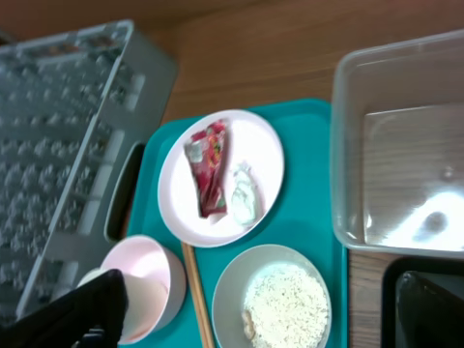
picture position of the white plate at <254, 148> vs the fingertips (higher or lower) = higher
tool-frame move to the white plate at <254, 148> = left 11 millimeters, down 71 millimeters, forward 316 millimeters
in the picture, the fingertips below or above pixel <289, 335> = above
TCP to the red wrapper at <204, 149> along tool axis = 334 millimeters
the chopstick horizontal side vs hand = left
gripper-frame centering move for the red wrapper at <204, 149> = left 80 millimeters, down 79 millimeters
